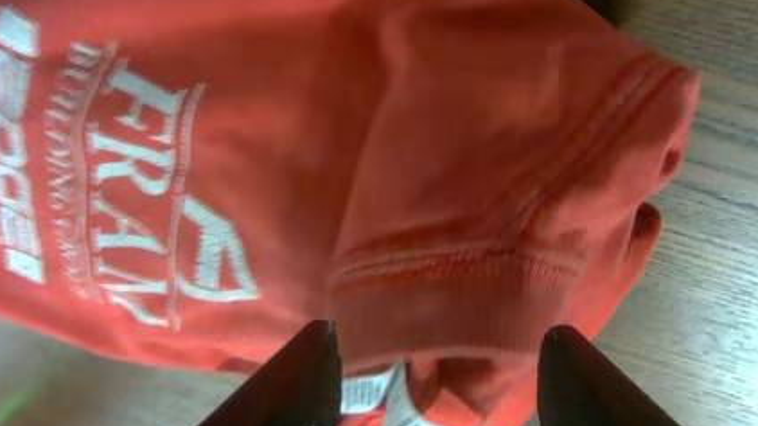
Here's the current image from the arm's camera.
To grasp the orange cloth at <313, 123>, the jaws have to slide left.
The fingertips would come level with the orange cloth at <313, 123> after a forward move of 72 mm.
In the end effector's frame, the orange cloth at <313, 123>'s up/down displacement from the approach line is 10 mm up.
